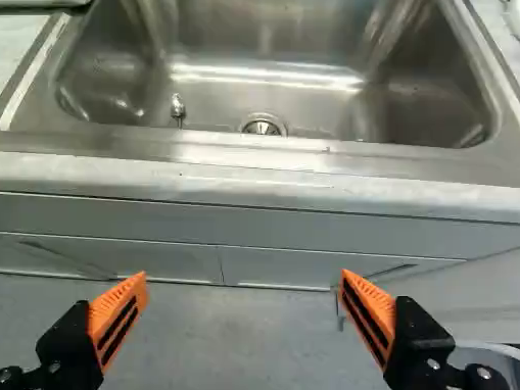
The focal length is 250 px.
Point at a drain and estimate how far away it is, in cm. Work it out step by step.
Location: (260, 123)
Opposite edges: (242, 122), (284, 125)
Span in pixels = √((284 − 242)² + (125 − 122)²) = 42 px
Physical span ≈ 9.4 cm
Distance from the camera = focal length × physical span ÷ span in pixels = 250 × 9.4 ÷ 42 = 56.0 cm
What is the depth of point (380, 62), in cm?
52.7
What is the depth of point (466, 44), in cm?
33.4
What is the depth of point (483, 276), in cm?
44.5
